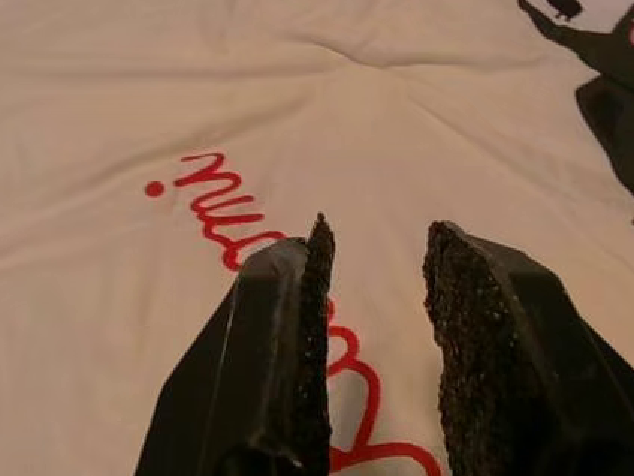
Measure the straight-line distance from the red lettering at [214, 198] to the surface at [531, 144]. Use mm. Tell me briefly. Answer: Just about 116 mm.
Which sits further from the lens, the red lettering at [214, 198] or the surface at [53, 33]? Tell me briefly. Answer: I'd go with the surface at [53, 33].
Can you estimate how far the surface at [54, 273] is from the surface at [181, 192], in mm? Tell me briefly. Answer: My estimate is 50 mm.
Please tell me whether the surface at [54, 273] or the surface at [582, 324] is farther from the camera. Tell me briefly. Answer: The surface at [54, 273], by depth.
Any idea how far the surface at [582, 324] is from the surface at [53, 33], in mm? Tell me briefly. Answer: About 277 mm.
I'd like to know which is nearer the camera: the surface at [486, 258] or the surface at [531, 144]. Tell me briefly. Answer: It looks like the surface at [486, 258] is nearer.
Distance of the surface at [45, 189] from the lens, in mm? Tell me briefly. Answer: Roughly 218 mm.
